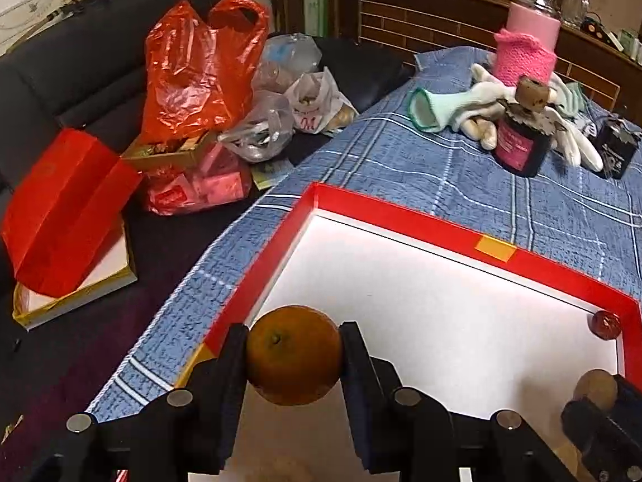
Please work out how wide the round orange citrus fruit is. Report lengths in inches. 1.2
Depth of the round orange citrus fruit from the viewer (inches)? 3.8
